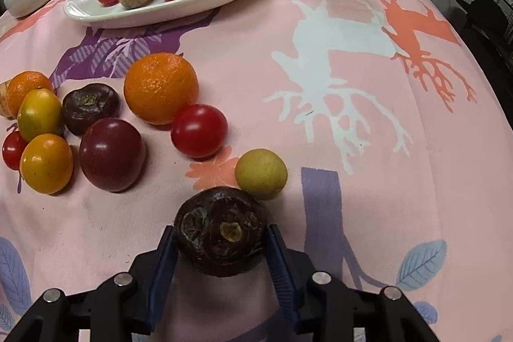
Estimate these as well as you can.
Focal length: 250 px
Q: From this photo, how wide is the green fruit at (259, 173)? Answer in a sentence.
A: In reality, the green fruit at (259, 173) is 0.026 m wide.
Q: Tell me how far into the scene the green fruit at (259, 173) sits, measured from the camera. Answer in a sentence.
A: The green fruit at (259, 173) sits 0.116 m from the camera.
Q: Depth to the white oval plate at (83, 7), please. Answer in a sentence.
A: The distance between the lens and the white oval plate at (83, 7) is 0.221 m.
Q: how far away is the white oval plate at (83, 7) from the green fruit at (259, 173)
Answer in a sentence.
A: A straight line from the green fruit at (259, 173) to the white oval plate at (83, 7) would be 0.297 m long.
